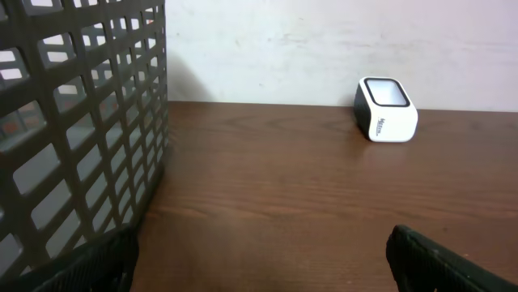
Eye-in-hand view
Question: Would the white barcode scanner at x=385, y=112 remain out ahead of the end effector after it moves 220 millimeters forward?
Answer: yes

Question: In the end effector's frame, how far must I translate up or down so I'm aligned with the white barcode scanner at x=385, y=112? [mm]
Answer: 78 millimeters down

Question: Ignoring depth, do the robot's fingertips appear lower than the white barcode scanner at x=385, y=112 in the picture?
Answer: yes

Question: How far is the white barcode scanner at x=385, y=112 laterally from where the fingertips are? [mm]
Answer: 221 millimeters to the right

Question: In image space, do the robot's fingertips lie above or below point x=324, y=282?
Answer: above

